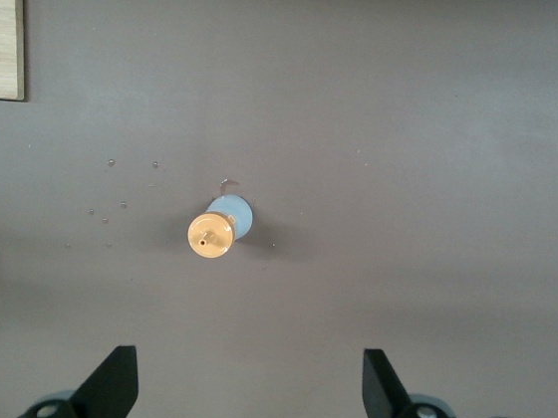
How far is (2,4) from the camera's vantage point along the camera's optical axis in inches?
22.02

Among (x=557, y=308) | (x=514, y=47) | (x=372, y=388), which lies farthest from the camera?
(x=557, y=308)

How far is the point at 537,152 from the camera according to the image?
585 mm

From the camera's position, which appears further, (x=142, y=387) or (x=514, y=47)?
(x=142, y=387)

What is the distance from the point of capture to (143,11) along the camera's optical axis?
572 mm

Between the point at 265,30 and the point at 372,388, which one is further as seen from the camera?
the point at 265,30

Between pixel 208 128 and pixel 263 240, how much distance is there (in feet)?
0.63

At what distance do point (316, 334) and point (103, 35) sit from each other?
571 mm

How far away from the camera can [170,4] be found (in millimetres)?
570

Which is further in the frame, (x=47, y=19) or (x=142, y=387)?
(x=142, y=387)

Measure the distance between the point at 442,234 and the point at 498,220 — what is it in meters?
0.09

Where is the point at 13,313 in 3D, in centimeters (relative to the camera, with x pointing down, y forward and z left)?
(17.6, 63.5, 44.5)

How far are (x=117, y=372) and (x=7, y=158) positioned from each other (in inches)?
24.28

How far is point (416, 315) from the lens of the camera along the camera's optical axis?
621mm

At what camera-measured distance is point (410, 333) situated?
2.049ft

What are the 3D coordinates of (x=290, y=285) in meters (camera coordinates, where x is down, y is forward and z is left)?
(0.123, 0.619, -0.018)

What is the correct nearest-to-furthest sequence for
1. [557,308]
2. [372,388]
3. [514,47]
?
[372,388], [514,47], [557,308]

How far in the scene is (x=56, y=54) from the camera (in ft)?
1.91

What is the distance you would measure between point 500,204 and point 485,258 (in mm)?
88

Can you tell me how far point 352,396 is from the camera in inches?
25.24

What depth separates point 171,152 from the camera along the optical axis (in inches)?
23.50

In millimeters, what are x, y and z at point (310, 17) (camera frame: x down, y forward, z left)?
(-281, 568, -46)

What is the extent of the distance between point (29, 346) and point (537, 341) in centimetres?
84.7
